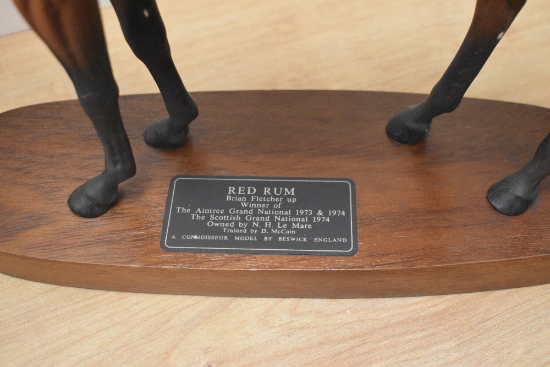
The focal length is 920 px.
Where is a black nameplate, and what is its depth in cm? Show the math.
Location: (259, 215)
Edge pixels: (165, 215), (355, 217)
Size in pixels = √((355 - 165)² + (217 - 215)²) = 190 px
Physical size ≈ 7.5 cm
Distance = focal length × physical size / size in pixels = 920 × 7.5 / 190 = 36.3 cm
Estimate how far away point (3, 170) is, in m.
0.376
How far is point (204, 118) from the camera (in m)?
0.394
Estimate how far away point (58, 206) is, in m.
0.365
